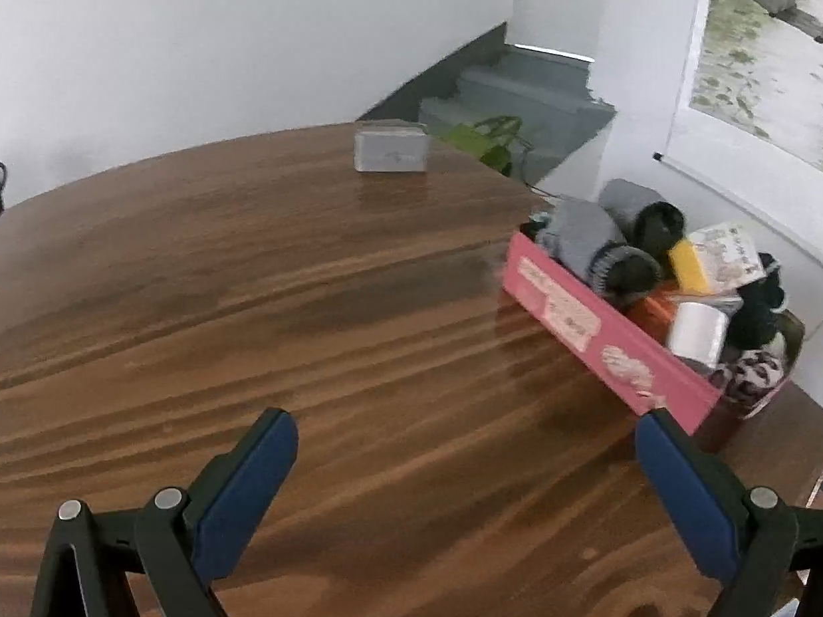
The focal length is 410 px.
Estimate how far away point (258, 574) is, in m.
0.148
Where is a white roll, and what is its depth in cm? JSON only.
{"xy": [698, 331], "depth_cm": 22.3}
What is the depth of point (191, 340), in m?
0.269
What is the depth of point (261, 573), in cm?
14.9
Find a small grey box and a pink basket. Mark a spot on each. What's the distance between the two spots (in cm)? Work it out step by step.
Small grey box: pixel (391, 148), depth ≈ 56.5 cm
Pink basket: pixel (619, 350), depth ≈ 26.3 cm
Gap across the image ≈ 32.8 cm
Depth gap = 56.5 − 26.3 = 30.2 cm
Straight-line distance = √(gap across the image² + depth gap²) = √(32.8² + 30.2²) = 44.6 cm
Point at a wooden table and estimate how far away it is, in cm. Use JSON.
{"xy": [260, 303], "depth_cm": 31.7}
